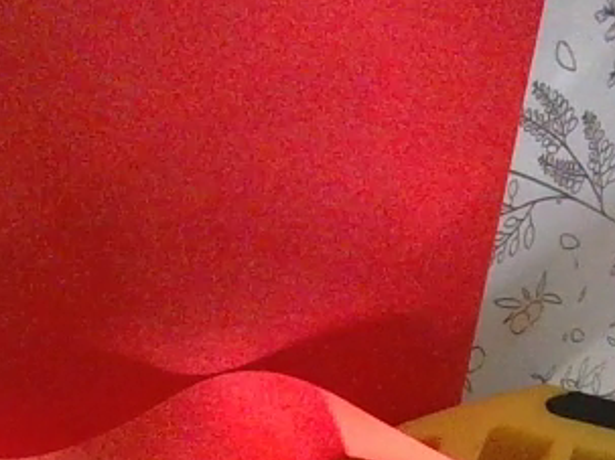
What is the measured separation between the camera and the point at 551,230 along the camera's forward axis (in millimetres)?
152

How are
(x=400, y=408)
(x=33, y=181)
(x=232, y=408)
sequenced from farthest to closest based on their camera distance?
(x=400, y=408) → (x=232, y=408) → (x=33, y=181)

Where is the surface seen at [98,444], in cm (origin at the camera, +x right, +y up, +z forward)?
(-2.9, -3.0, 10.8)

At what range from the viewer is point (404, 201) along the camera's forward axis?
129 mm

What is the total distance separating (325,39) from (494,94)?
0.036m

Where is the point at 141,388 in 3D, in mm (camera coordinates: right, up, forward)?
(-24, -23, 112)

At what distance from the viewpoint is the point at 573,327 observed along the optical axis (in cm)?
16.6

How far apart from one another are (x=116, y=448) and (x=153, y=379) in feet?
0.036

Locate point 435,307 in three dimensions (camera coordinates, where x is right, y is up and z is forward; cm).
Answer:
(2.3, -1.4, 14.0)

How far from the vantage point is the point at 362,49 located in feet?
0.383

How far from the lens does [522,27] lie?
13.3 cm

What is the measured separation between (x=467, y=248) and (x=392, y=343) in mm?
22

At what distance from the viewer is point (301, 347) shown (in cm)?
12.6

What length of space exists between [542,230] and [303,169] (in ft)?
0.190

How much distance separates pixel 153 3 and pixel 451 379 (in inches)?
3.46

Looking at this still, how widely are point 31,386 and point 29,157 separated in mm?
30

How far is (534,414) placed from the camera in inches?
5.03

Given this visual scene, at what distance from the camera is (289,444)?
125 mm

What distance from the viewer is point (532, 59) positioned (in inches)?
5.37

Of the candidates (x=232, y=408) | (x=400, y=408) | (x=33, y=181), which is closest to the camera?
(x=33, y=181)

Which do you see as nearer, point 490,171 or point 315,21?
point 315,21
